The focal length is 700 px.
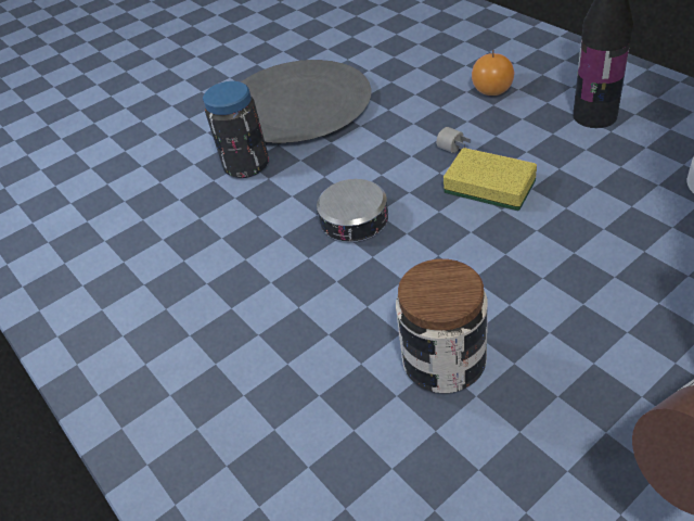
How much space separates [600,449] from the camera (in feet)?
1.996

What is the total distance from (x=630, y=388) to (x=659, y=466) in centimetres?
19.1

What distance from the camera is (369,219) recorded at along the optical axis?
2.679ft

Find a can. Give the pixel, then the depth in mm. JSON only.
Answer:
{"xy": [352, 210], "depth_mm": 827}

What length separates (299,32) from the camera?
1238 millimetres

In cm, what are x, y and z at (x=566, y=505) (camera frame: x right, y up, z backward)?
(18.4, -20.5, -57.8)

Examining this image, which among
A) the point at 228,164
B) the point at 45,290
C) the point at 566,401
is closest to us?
the point at 566,401

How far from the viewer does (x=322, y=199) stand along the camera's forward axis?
2.783 ft

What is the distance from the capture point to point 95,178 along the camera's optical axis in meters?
1.000

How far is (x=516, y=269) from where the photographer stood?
77.3 cm

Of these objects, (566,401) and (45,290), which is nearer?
(566,401)

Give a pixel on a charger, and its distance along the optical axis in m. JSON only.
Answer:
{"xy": [451, 140], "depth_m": 0.918}

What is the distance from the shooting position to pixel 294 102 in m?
1.069

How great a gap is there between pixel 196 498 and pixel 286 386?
13.4 centimetres

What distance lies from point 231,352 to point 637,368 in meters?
0.410

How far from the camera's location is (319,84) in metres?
1.098

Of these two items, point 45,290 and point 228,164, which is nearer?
point 45,290

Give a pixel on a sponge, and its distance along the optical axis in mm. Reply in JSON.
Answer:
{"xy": [490, 178], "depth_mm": 847}

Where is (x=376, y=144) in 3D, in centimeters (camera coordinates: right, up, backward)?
(4.2, 16.1, -97.2)

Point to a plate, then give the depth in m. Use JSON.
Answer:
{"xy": [307, 99], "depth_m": 1.071}

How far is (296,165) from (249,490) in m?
0.472
